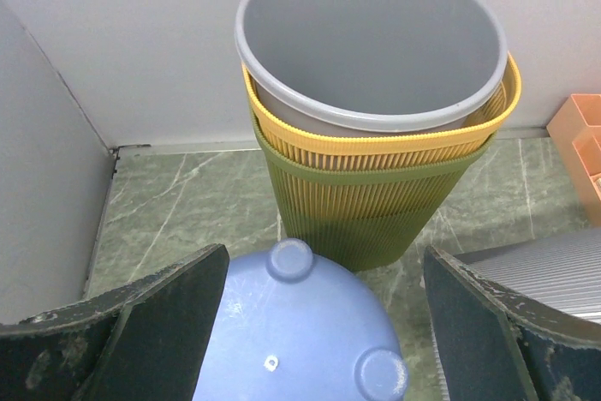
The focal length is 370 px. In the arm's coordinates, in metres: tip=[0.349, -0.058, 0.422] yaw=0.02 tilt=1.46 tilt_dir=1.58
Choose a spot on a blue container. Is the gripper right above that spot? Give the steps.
Blue container: at (303, 350)
Spot straight below the gripper: (316, 338)
Error right in the image ~ -0.009 m
Error up in the image ~ -0.009 m
Image right, in the arm's axes = (cos(yaw), sin(yaw)) = (cos(0.02), sin(0.02)) = (1.000, 0.020)
Image up, in the arm's axes = (-sin(yaw), cos(yaw)) = (-0.020, 1.000)
Move = error right * image right + error up * image up = -0.009 * (1.000, 0.020) + (-0.009) * (-0.020, 1.000) = (-0.009, -0.009) m
New position = tip + move = (0.349, -0.058) + (-0.009, -0.009) = (0.340, -0.067) m
Distance to move = sqrt((-0.009)**2 + (-0.009)**2) = 0.013 m
Lined up (within 0.02 m)? 0.013 < 0.02, so yes
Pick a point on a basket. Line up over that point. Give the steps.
Basket: at (320, 152)
Spot straight below the gripper: (316, 338)
Error right in the image ~ -0.003 m
Error up in the image ~ 0.127 m
Image right, in the arm's axes = (cos(yaw), sin(yaw)) = (cos(0.02), sin(0.02)) = (1.000, 0.020)
Image up, in the arm's axes = (-sin(yaw), cos(yaw)) = (-0.020, 1.000)
Move = error right * image right + error up * image up = -0.003 * (1.000, 0.020) + 0.127 * (-0.020, 1.000) = (-0.006, 0.127) m
New position = tip + move = (0.349, -0.058) + (-0.006, 0.127) = (0.343, 0.069) m
Distance to move = sqrt((-0.006)**2 + 0.127**2) = 0.127 m
Lined up already (within 0.02 m)? 0.127 >= 0.02, so no
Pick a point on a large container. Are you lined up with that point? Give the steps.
Large container: at (365, 68)
Spot straight below the gripper: (316, 338)
Error right in the image ~ 0.049 m
Error up in the image ~ 0.336 m
Image right, in the arm's axes = (cos(yaw), sin(yaw)) = (cos(0.02), sin(0.02)) = (1.000, 0.020)
Image up, in the arm's axes = (-sin(yaw), cos(yaw)) = (-0.020, 1.000)
Move = error right * image right + error up * image up = 0.049 * (1.000, 0.020) + 0.336 * (-0.020, 1.000) = (0.042, 0.337) m
New position = tip + move = (0.349, -0.058) + (0.042, 0.337) = (0.391, 0.279) m
Distance to move = sqrt(0.042**2 + 0.337**2) = 0.340 m
Lined up (within 0.02 m)? 0.340 >= 0.02, so no
